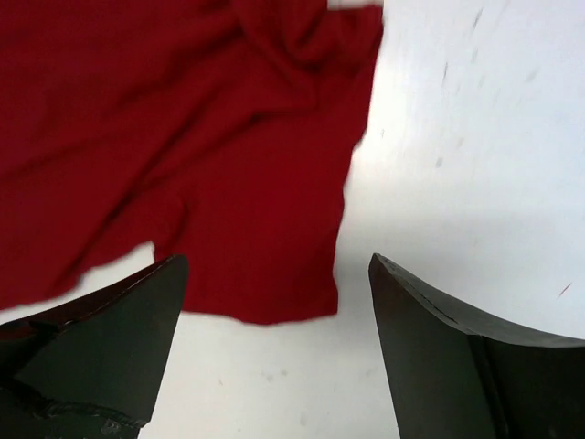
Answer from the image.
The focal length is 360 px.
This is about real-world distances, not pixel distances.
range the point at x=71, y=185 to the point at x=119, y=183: 4.9 centimeters
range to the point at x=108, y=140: 31.9 centimeters
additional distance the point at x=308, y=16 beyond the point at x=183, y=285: 11.2 centimeters
